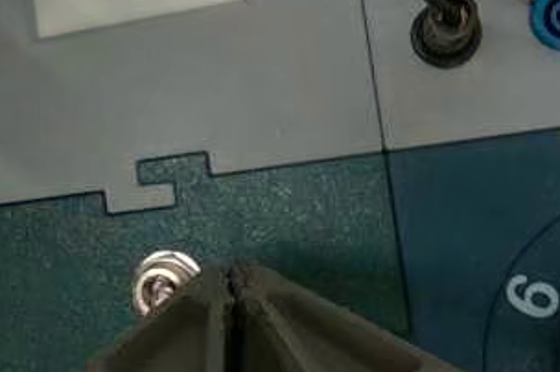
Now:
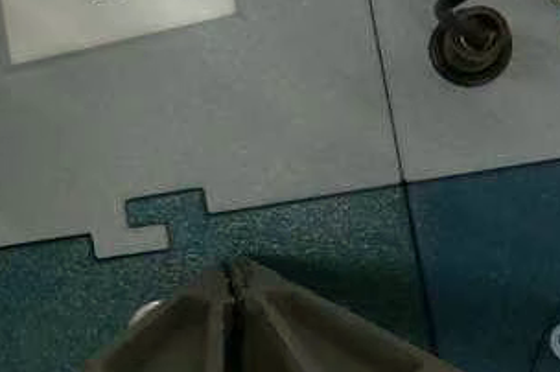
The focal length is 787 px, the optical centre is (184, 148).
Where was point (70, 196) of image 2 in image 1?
[87, 156]
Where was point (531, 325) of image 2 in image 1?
[490, 277]
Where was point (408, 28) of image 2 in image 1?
[393, 17]
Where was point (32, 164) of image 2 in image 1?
[53, 127]
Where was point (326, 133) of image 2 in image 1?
[318, 106]
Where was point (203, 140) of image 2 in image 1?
[209, 109]
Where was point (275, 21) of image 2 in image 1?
[277, 6]
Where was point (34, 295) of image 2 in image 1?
[49, 245]
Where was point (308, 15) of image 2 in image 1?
[306, 2]
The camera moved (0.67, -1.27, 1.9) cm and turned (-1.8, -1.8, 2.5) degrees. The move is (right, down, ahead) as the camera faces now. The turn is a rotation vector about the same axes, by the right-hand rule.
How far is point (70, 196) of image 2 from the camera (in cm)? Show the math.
Same point in image 1: (87, 156)
Lens distortion: small
Corrected for the turn = (87, 156) rotated by (1.8, 1.8, -2.5) degrees = (112, 135)
Shift in y = 135 − 196 = -61 px
Pixels from centre = 135 − 148 = -13 px
Depth = (focal length × move down − pixels from centre × move ahead) ÷ shift = (787 × (-1.27) − (-13) × 1.9) ÷ (-61) = (-999.49 − (-24.7)) ÷ (-61) = -974.79 ÷ (-61) = 16.0 cm
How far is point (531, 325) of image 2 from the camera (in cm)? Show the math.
Same point in image 1: (490, 277)
Lens distortion: small
Corrected for the turn = (490, 277) rotated by (1.8, 1.8, -2.5) degrees = (522, 239)
Shift in y = 239 − 325 = -86 px
Pixels from centre = 239 − 148 = 91 px
Depth = (focal length × move down − pixels from centre × move ahead) ÷ shift = (787 × (-1.27) − 91 × 1.9) ÷ (-86) = (-999.49 − 172.9) ÷ (-86) = -1172.39 ÷ (-86) = 13.6 cm
